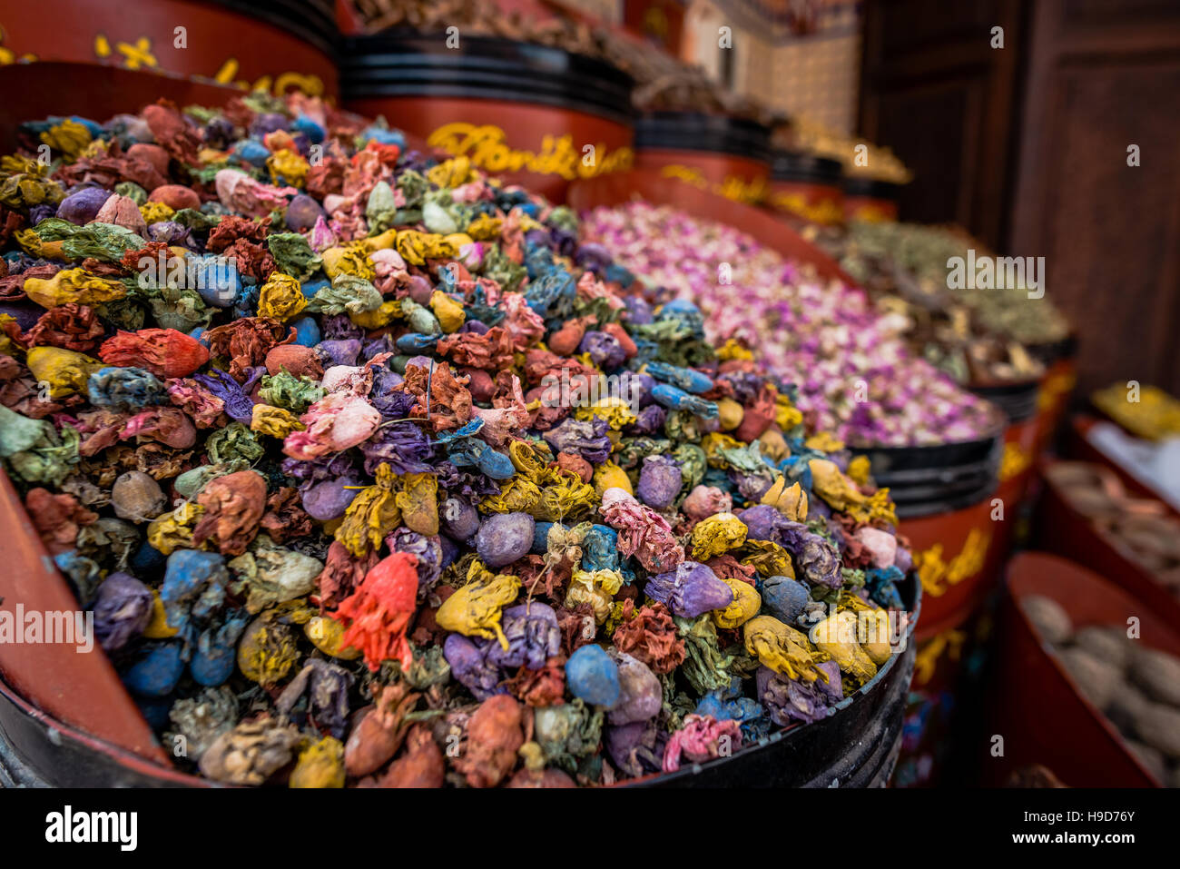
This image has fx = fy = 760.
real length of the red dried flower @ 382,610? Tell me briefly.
0.043 m.
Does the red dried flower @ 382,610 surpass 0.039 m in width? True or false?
False
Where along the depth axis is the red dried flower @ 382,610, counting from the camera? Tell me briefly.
Around 0.275 m.
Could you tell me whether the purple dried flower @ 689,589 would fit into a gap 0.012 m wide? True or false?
False
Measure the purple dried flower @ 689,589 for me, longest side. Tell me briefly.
Approximately 0.034 m.
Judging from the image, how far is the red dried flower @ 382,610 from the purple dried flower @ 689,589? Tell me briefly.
Approximately 0.117 m.
